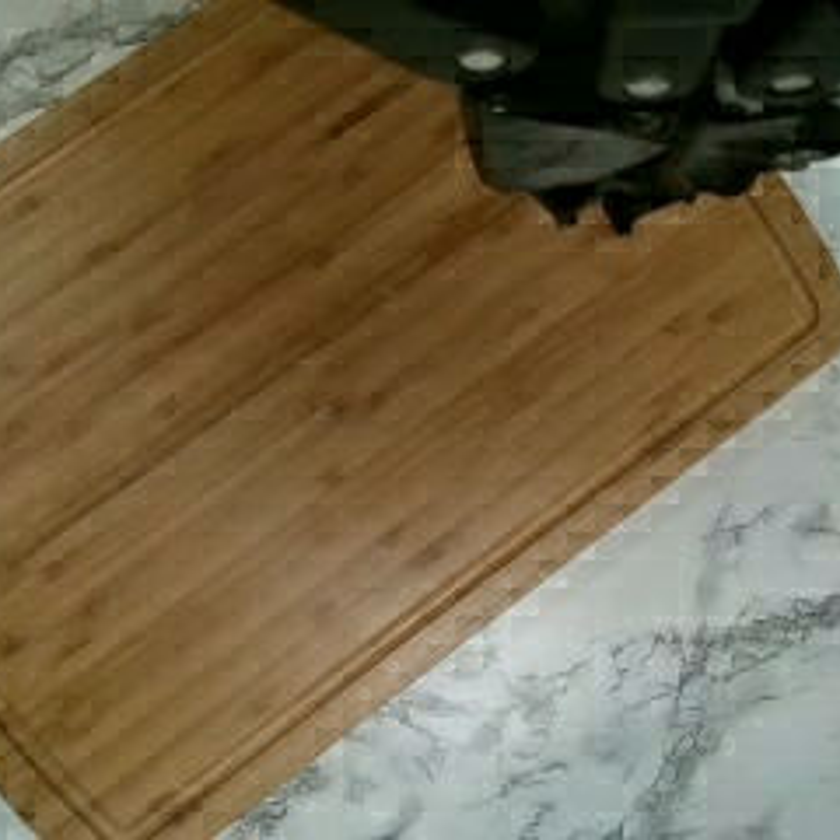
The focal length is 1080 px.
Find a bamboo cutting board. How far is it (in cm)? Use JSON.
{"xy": [292, 435], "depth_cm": 45.6}
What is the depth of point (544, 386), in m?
0.461
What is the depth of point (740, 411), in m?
0.464
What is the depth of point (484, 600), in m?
0.447
